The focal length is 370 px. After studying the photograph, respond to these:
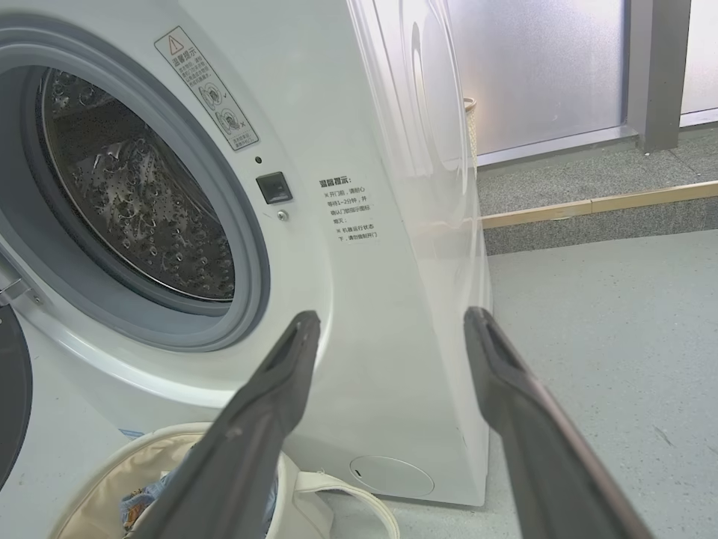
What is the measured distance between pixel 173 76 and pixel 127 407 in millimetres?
511

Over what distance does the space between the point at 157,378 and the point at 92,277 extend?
0.506 feet

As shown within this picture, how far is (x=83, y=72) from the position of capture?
272 mm

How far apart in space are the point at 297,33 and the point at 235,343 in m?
0.326

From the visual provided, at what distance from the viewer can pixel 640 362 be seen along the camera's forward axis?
581 millimetres

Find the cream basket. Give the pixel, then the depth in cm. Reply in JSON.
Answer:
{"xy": [117, 472], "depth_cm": 49.9}

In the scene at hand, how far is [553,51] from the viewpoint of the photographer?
986 mm

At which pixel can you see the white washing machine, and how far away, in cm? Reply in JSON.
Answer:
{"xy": [378, 299], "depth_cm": 29.4}

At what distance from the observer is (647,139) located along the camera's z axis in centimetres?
90.5

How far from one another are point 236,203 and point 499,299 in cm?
67.9

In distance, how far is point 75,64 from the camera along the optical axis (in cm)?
26.7

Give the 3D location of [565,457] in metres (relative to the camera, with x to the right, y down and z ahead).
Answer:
(0.036, 0.033, 0.061)

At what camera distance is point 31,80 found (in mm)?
368

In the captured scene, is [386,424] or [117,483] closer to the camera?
[386,424]

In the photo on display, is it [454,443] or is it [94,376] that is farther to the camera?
[94,376]

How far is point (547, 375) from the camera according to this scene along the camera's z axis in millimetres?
621

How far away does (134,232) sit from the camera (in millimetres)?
509

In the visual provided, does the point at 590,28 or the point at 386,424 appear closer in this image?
the point at 386,424

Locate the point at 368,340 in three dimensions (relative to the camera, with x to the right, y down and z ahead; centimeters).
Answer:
(0.8, 6.3, 32.6)
